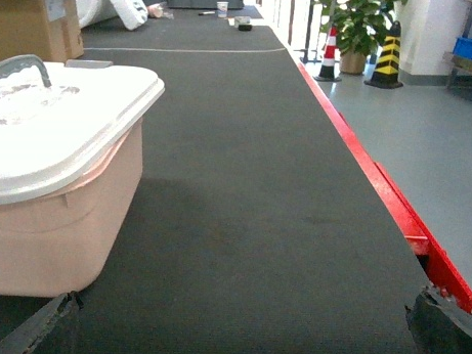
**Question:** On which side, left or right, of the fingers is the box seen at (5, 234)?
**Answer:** left

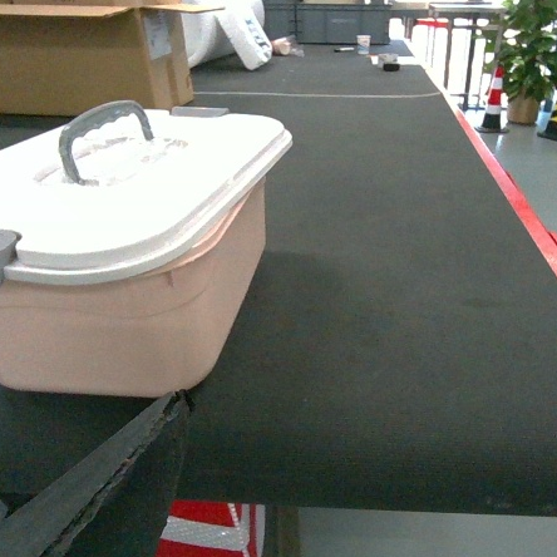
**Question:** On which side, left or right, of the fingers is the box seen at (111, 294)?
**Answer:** left

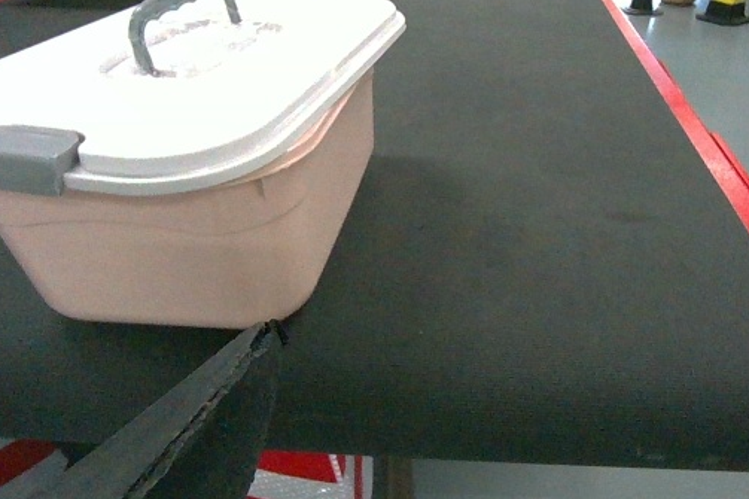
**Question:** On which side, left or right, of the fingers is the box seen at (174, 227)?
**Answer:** left

